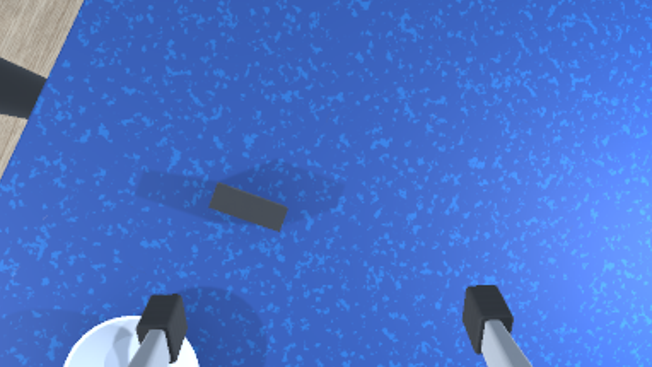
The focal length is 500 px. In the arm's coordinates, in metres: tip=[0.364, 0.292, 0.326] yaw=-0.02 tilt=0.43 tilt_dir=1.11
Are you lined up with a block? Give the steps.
Block: pixel (248, 207)
Where the gripper would land: (256, 208)
Offset right in the picture ≈ -0.008 m
Offset up in the picture ≈ 0.002 m
Picture right, in the arm's axes = (cos(yaw), sin(yaw)) = (cos(-0.02), sin(-0.02)) = (1.000, -0.020)
Picture up, in the arm's axes = (-sin(yaw), cos(yaw)) = (0.020, 1.000)
Move = offset right × picture right + offset up × picture up = -0.008 × (1.000, -0.020) + 0.002 × (0.020, 1.000) = (-0.008, 0.002) m
New position = tip + move = (0.364, 0.292) + (-0.008, 0.002) = (0.356, 0.294) m
Length of the move = √((-0.008)² + 0.002²) = 0.008 m
Lined up (within 0.02 m)? 0.008 < 0.02, so yes
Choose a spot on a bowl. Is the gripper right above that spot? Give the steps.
Bowl: pixel (106, 366)
Where the gripper would land: (256, 208)
Offset right in the picture ≈ -0.139 m
Offset up in the picture ≈ -0.138 m
Picture right, in the arm's axes = (cos(yaw), sin(yaw)) = (cos(-0.02), sin(-0.02)) = (1.000, -0.020)
Picture up, in the arm's axes = (-sin(yaw), cos(yaw)) = (0.020, 1.000)
Move = offset right × picture right + offset up × picture up = -0.139 × (1.000, -0.020) + (-0.138) × (0.020, 1.000) = (-0.142, -0.135) m
New position = tip + move = (0.364, 0.292) + (-0.142, -0.135) = (0.222, 0.157) m
Length of the move = √((-0.142)² + (-0.135)²) = 0.196 m
Lined up (within 0.02 m)? 0.196 ≥ 0.02, so no
